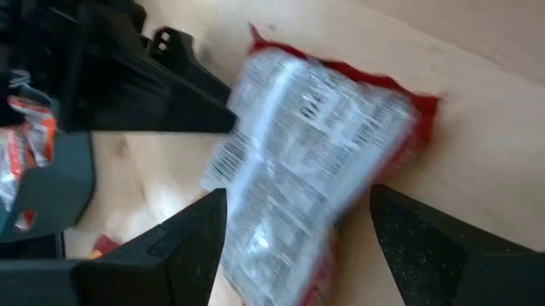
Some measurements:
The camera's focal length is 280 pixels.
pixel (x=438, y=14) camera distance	5 inches
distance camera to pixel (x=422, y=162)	5 inches
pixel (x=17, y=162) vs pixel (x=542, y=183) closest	Pixel (x=542, y=183)
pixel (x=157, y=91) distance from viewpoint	6 inches
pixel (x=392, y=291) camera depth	5 inches
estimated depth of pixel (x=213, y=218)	3 inches
